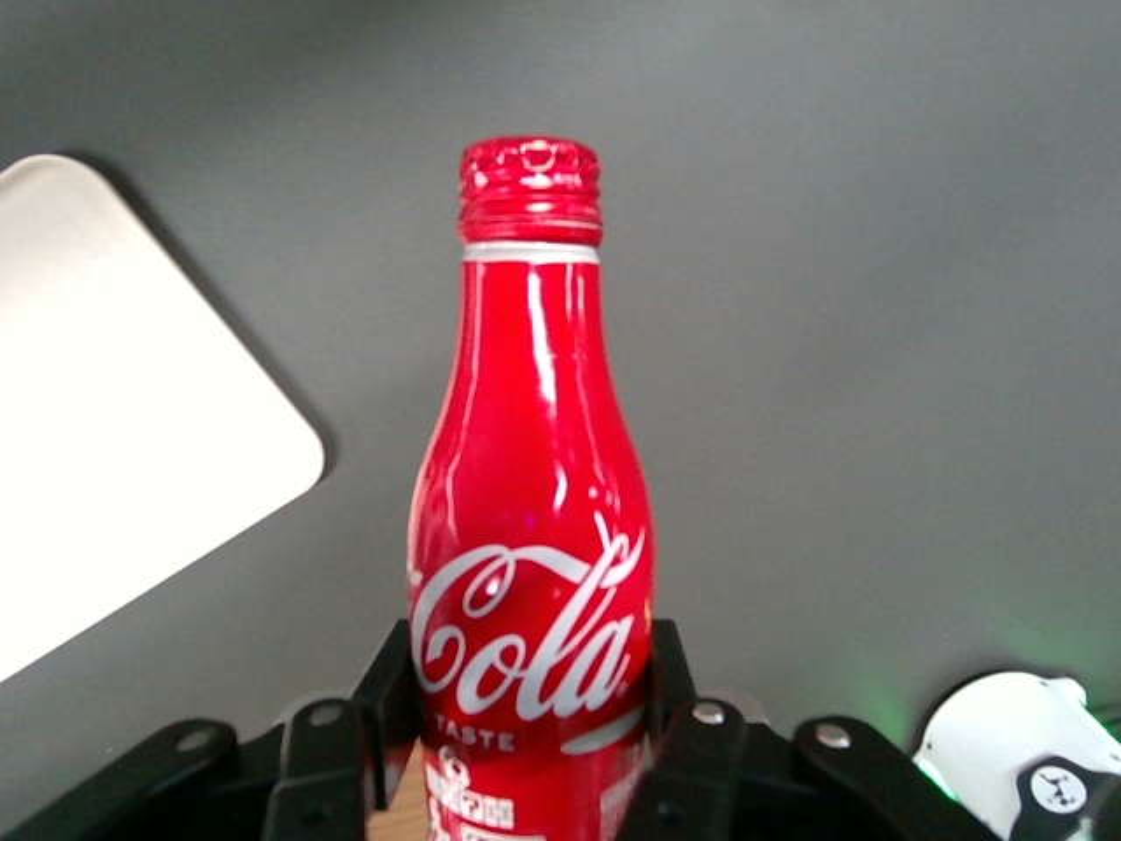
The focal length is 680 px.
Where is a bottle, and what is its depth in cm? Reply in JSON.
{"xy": [531, 535], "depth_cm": 11.5}
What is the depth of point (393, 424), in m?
0.497
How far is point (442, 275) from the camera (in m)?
0.464
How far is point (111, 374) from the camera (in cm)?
46.2
